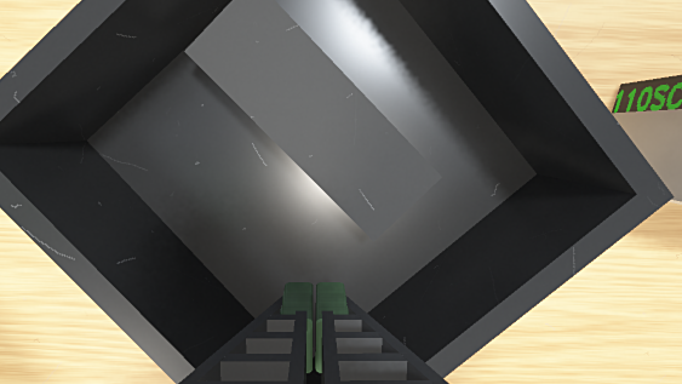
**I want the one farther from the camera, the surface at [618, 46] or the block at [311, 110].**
the surface at [618, 46]

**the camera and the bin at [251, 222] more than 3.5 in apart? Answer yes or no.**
yes

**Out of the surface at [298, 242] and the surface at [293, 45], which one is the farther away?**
the surface at [298, 242]

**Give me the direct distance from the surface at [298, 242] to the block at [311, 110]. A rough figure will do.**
2 in

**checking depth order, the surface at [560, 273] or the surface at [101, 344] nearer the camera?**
the surface at [560, 273]

